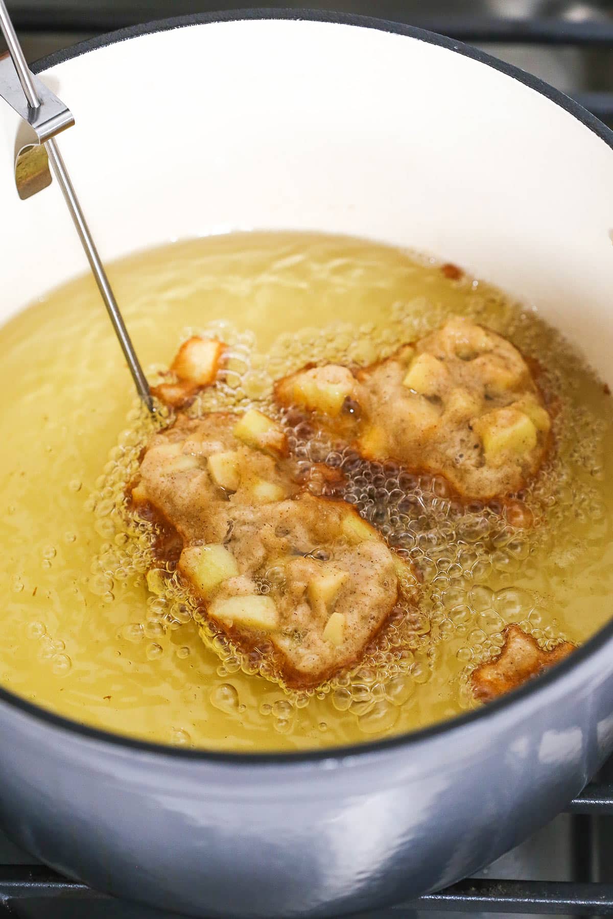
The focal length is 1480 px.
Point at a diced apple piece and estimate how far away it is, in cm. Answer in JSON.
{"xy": [323, 389], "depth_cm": 45.6}
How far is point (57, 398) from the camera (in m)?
0.48
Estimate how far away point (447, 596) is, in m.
0.42
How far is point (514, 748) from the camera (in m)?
0.33
